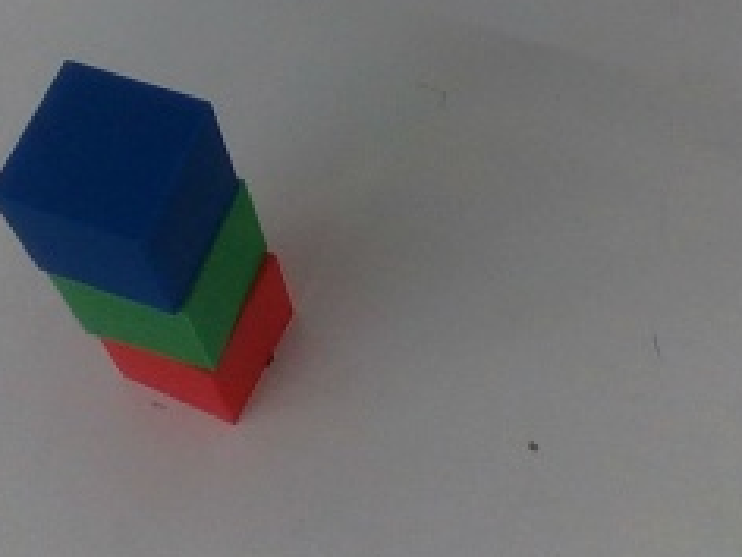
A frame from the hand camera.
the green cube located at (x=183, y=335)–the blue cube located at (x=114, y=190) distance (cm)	6.9
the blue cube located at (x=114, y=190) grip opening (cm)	6.5
